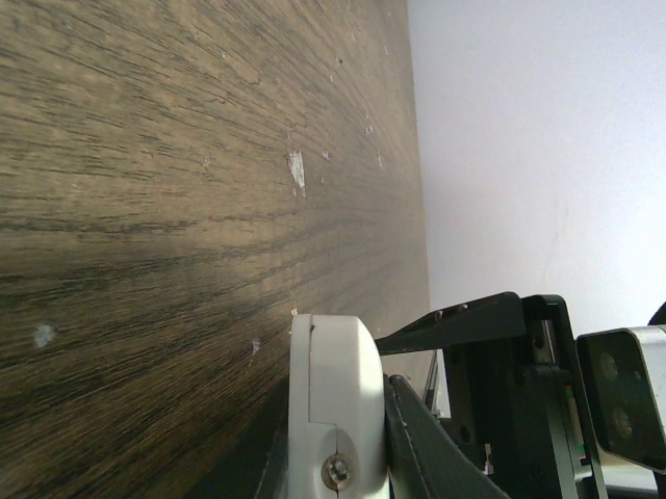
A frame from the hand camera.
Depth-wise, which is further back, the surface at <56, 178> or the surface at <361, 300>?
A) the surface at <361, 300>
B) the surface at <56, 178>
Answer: A
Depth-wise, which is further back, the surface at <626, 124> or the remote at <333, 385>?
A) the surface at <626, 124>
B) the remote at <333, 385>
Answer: A
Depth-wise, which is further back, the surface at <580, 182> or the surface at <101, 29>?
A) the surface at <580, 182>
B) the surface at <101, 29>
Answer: A
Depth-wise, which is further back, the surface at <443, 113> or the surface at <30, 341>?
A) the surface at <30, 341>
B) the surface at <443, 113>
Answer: B
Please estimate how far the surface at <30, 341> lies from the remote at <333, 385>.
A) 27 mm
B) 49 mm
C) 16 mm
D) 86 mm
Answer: B
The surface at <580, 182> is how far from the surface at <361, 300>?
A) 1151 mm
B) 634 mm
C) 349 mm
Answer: B
